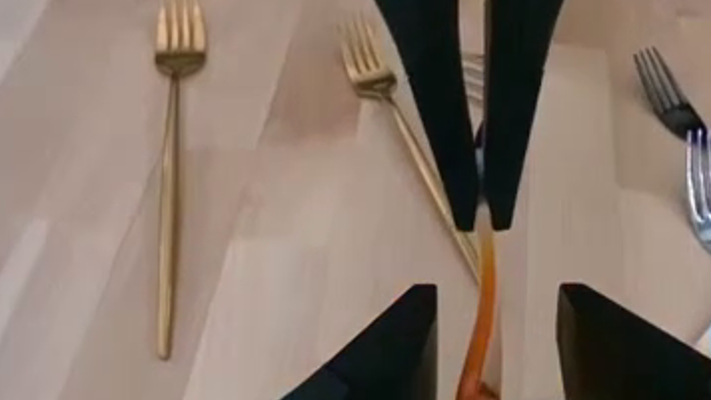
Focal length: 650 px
Prompt: Of the spot at x=362, y=93 and the spot at x=536, y=359, is the latter farther from the camera?
Response: No.

Prompt: Given the spot at x=708, y=237 and the spot at x=136, y=77, return the one closer to the camera.
Response: The spot at x=708, y=237.

Prompt: How far back from the lens is the spot at x=376, y=189?
Response: About 325mm.

Prompt: The spot at x=710, y=17 is how far from the camera?
Response: About 391mm.

Prompt: Is the spot at x=8, y=71 in excess of 200mm from the lens?
Response: Yes.

Prompt: How far would I have to move to get from the spot at x=536, y=359 to the spot at x=136, y=77 in a straight line?
Response: About 254mm.

